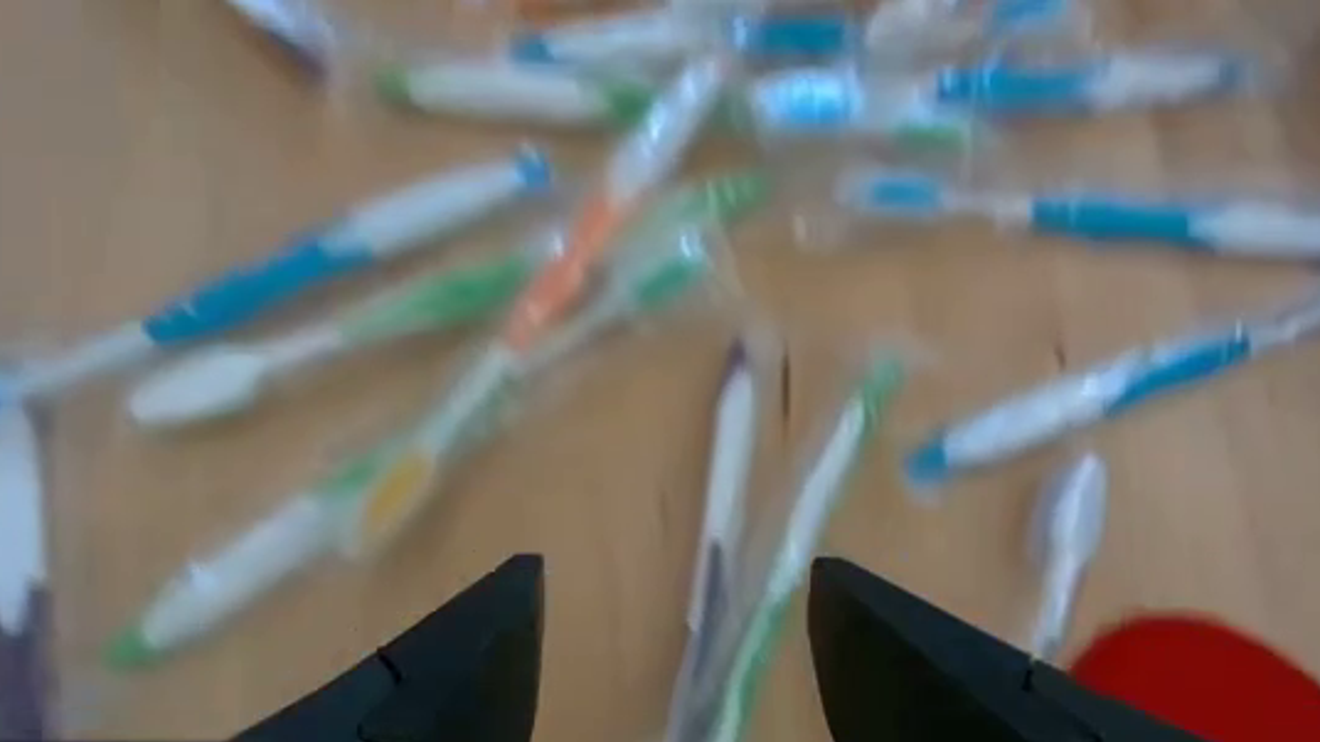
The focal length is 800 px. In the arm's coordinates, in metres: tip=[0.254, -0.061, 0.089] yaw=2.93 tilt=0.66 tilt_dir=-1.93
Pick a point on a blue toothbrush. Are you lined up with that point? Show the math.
Blue toothbrush: pixel (1237, 225)
Spot straight below the gripper: (597, 641)
Gap right in the image ≈ 0.206 m
Gap up in the image ≈ 0.130 m
Image right, in the arm's axes = (cos(yaw), sin(yaw)) = (cos(2.93), sin(2.93)) = (-0.978, 0.210)
Image up, in the arm's axes = (-sin(yaw), cos(yaw)) = (-0.210, -0.978)
Move = gap right · image right + gap up · image up = 0.206 · (-0.978, 0.210) + 0.130 · (-0.210, -0.978) = (-0.229, -0.084) m
Target = tip + move = (0.254, -0.061) + (-0.229, -0.084) = (0.025, -0.145) m
Distance to move = √((-0.229)² + (-0.084)²) = 0.244 m
Lined up (within 0.02 m)? 0.244 ≥ 0.02, so no
